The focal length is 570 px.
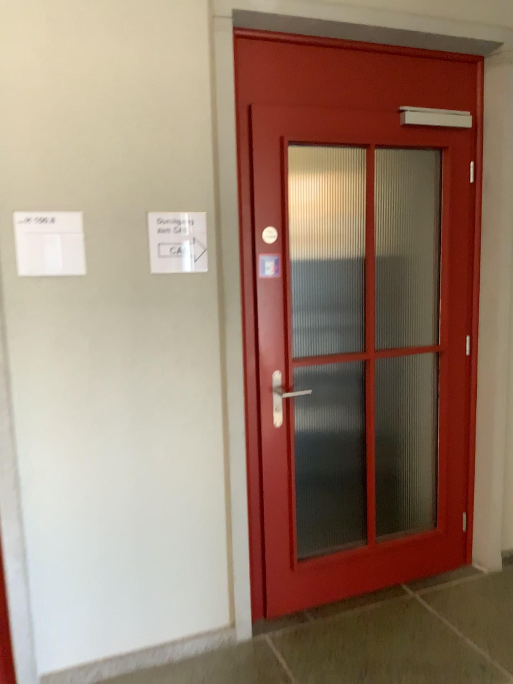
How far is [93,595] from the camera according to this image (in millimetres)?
2117

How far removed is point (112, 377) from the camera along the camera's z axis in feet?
6.74

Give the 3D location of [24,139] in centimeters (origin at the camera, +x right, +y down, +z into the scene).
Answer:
(-75, -63, 186)

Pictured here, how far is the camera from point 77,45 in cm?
188

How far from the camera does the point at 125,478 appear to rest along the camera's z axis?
6.94 ft

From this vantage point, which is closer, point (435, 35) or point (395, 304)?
point (435, 35)

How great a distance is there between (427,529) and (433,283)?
121 cm

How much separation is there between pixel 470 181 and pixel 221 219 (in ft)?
4.01

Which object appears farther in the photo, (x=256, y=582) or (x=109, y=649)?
(x=256, y=582)

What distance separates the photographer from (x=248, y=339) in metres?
2.28

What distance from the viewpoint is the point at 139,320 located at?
2064 mm

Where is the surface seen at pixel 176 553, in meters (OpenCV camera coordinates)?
(-0.31, 0.85, 2.22)

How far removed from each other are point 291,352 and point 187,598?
1.11 m

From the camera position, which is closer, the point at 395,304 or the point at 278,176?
the point at 278,176

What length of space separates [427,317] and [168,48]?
1774 mm

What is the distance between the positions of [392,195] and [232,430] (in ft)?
4.80

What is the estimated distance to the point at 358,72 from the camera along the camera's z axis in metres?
2.34

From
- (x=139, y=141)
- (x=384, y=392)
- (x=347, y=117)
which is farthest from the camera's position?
(x=384, y=392)

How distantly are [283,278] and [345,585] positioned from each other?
4.65 feet

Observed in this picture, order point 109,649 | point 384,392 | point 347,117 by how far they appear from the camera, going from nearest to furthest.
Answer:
point 109,649 < point 347,117 < point 384,392

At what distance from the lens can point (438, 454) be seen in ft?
9.10

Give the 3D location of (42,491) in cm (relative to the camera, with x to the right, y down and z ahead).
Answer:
(-74, 55, 201)

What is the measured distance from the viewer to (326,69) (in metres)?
2.29
